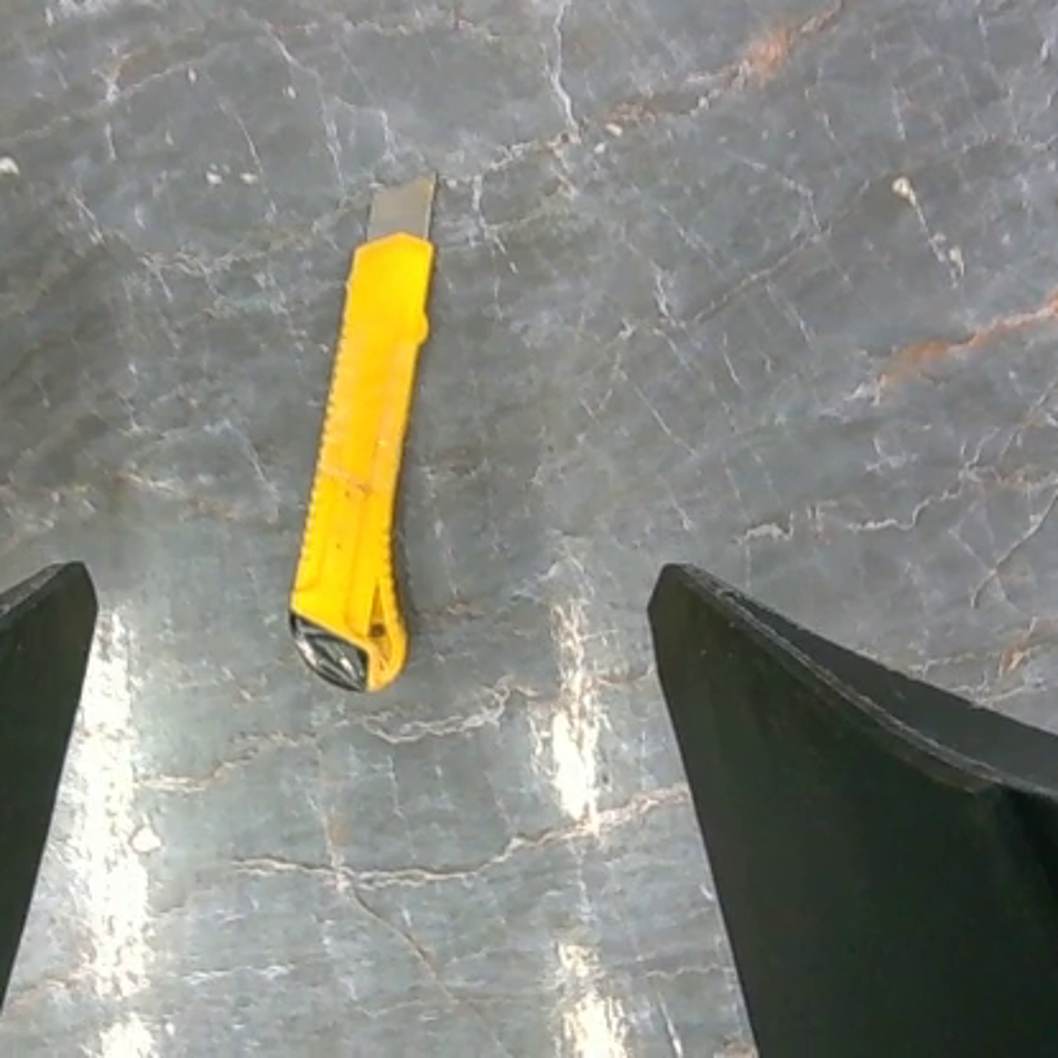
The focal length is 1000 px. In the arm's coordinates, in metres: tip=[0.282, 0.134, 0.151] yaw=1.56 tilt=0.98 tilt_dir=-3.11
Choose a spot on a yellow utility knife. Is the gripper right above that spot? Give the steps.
Yellow utility knife: pixel (350, 636)
Spot straight below the gripper: (408, 577)
Gap right in the image ~ -0.015 m
Gap up in the image ~ -0.015 m
Image right, in the arm's axes = (cos(yaw), sin(yaw)) = (cos(1.56), sin(1.56)) = (0.011, 1.000)
Image up, in the arm's axes = (-sin(yaw), cos(yaw)) = (-1.000, 0.011)
Move = gap right * image right + gap up * image up = -0.015 * (0.011, 1.000) + (-0.015) * (-1.000, 0.011) = (0.015, -0.015) m
New position = tip + move = (0.282, 0.134) + (0.015, -0.015) = (0.297, 0.119) m
Length of the move = sqrt(0.015**2 + (-0.015)**2) = 0.021 m
Lined up (within 0.02 m)? 0.021 >= 0.02, so no
